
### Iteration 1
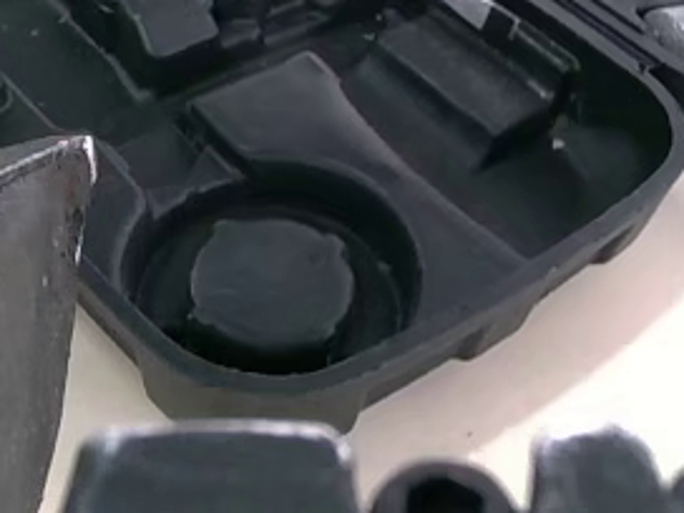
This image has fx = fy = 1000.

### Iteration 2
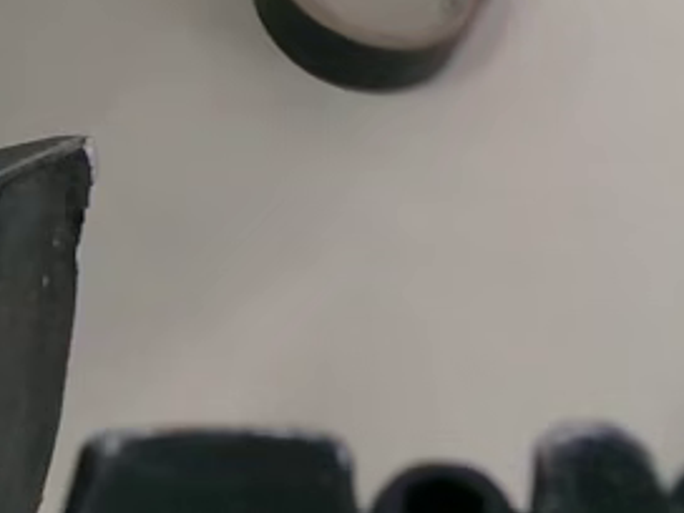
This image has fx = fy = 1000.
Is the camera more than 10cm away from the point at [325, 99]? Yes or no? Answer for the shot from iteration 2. yes
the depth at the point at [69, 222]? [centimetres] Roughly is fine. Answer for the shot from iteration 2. 9
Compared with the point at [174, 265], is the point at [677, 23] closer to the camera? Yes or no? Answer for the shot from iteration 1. no
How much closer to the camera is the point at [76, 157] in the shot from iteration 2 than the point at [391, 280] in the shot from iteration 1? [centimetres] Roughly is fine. 11
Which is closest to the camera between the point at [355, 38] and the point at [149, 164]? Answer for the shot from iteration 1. point at [149, 164]
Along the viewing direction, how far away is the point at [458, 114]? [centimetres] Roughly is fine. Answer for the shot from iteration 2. 22
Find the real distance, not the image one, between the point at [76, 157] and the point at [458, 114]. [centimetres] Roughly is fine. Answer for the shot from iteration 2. 13
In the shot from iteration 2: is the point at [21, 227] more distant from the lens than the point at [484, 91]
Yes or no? no
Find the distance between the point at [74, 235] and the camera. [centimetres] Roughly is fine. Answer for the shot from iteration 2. 10
